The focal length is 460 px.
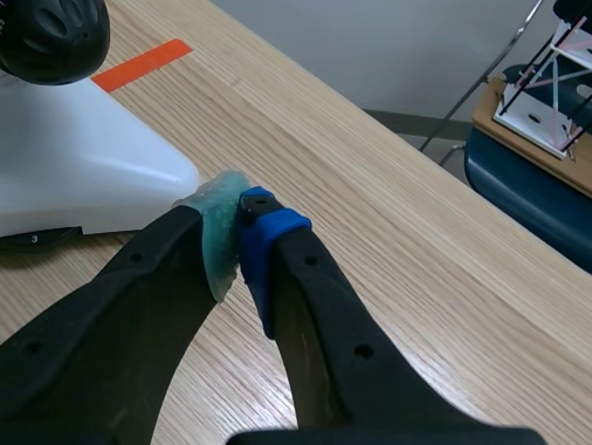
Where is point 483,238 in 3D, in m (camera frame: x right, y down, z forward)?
(0.139, 0.011, 0.344)

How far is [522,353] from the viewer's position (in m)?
0.299

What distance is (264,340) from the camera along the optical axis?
10.27 inches

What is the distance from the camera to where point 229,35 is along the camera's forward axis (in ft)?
1.324

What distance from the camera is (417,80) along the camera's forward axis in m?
1.269

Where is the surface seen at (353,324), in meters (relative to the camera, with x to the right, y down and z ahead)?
(0.009, 0.016, 0.075)

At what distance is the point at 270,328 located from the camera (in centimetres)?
11.1

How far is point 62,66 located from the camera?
0.550 feet

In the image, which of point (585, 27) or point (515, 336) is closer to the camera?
point (515, 336)

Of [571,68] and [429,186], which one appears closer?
[429,186]

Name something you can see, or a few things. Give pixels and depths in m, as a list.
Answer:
- smaller fine knob [67,13]: 0.161 m
- blue seat [555,193]: 0.875 m

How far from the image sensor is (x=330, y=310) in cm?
7.8

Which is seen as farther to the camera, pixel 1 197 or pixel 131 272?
pixel 1 197

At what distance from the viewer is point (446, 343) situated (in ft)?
0.945

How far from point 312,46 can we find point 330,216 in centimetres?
91.4

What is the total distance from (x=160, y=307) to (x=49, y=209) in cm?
16.8

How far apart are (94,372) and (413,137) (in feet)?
4.838

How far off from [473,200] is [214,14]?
0.931 ft
